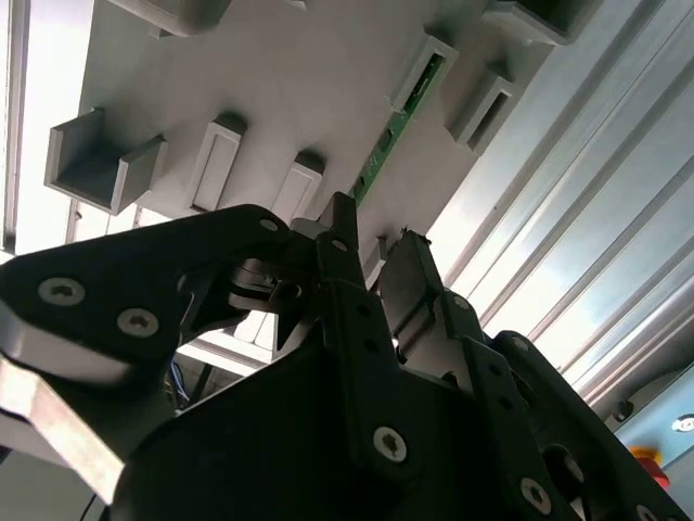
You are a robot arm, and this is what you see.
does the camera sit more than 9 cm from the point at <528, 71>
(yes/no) yes
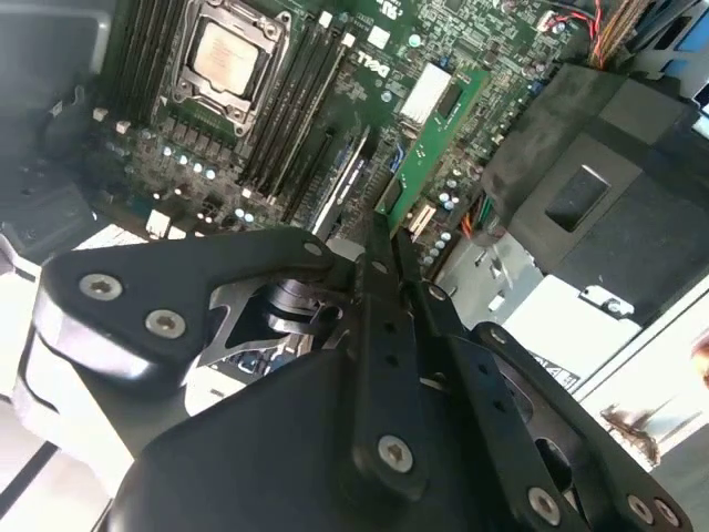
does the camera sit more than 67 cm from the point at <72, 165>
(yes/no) no
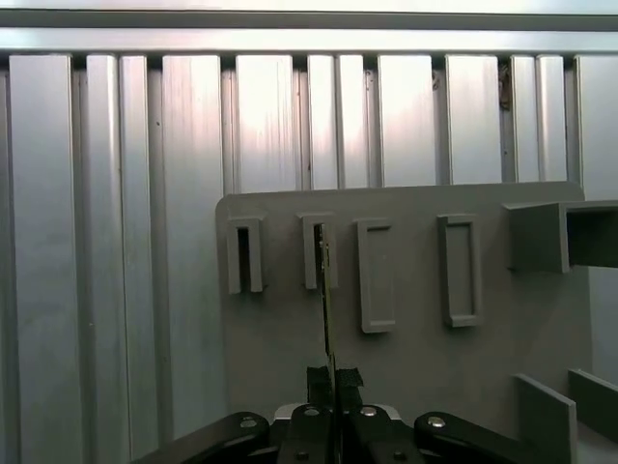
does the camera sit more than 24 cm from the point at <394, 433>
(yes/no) no
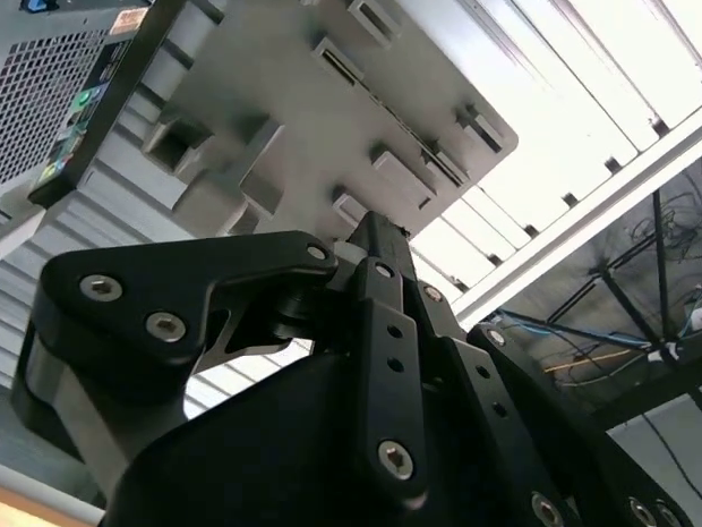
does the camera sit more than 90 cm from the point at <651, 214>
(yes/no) yes
